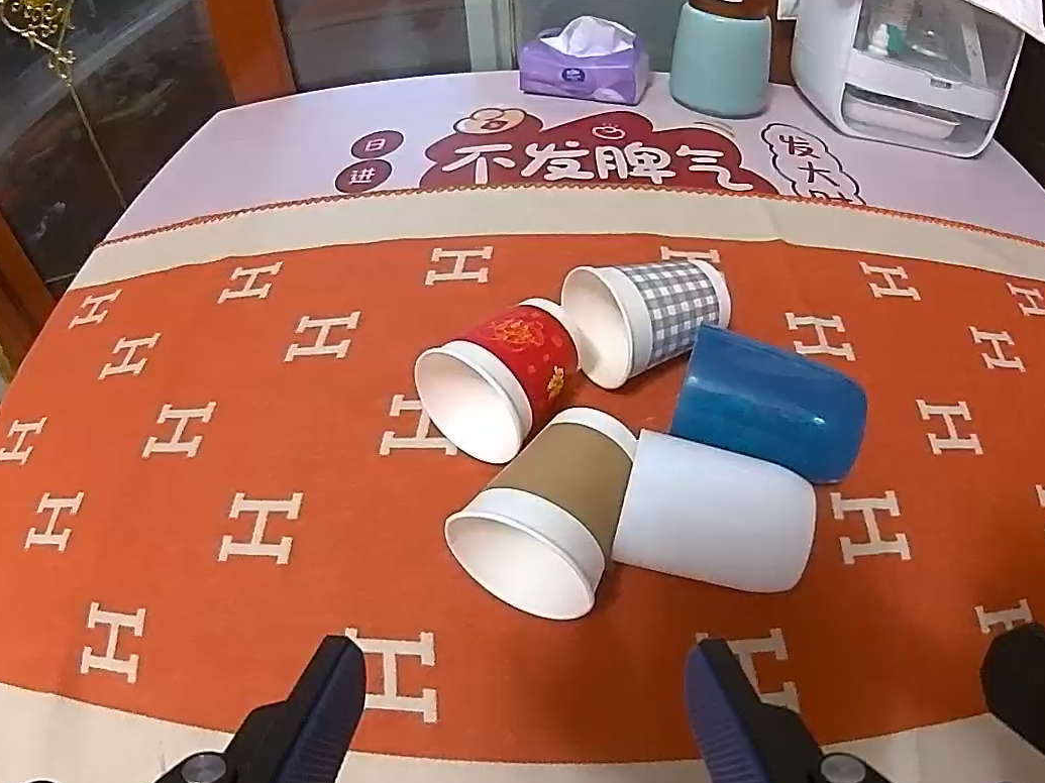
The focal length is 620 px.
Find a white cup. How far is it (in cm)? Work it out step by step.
Location: (703, 512)
Endpoints: (703, 580), (734, 454)
Size in the image = sqrt((734 - 703)**2 + (580 - 454)**2) = 130 px
Physical size ~ 6.1 cm
Depth = focal length * physical size / size in the image = 620 * 6.1 / 130 = 29.1 cm
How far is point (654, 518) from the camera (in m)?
0.272
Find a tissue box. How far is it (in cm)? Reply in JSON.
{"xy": [613, 79], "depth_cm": 57.7}
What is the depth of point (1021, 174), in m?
0.577
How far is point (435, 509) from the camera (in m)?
0.339
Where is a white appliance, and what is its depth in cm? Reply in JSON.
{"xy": [916, 19], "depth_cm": 44.3}
